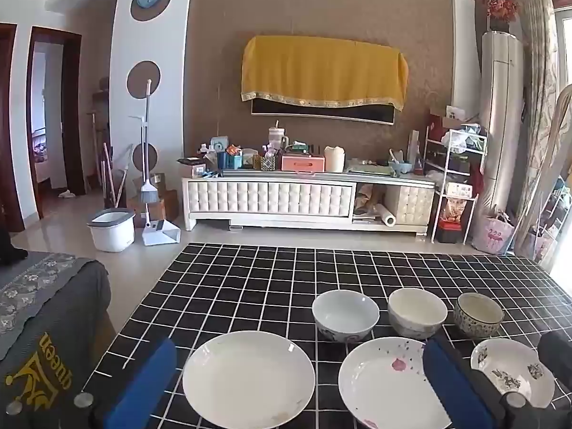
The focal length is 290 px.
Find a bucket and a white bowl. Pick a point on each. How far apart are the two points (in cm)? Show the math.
Bucket: at (111, 229), depth ≈ 151.9 cm
White bowl: at (344, 315), depth ≈ 51.4 cm
Gap in the image plane ≈ 125.1 cm
Depth gap = 151.9 - 51.4 = 100.5 cm
Total distance = sqrt(gap in the image plane^2 + depth gap^2) = sqrt(125.1^2 + 100.5^2) = 160.5 cm
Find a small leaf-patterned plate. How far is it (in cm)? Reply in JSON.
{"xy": [513, 377], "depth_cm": 36.9}
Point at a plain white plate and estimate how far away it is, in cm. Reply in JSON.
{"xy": [248, 380], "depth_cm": 38.6}
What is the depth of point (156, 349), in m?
0.09
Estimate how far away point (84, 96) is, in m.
2.41
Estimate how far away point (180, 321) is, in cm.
50.2
